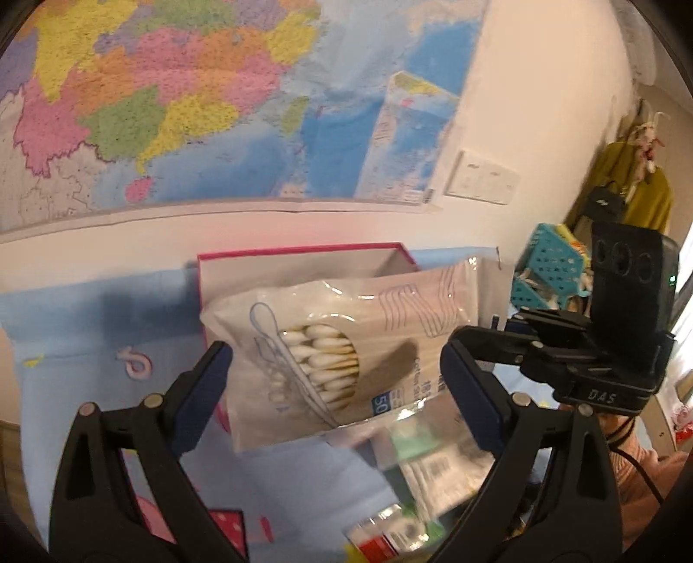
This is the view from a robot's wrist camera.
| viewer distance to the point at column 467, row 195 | 45.0 cm. |
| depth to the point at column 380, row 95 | 26.4 cm. |
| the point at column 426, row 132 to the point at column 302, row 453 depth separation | 9.0 cm. |
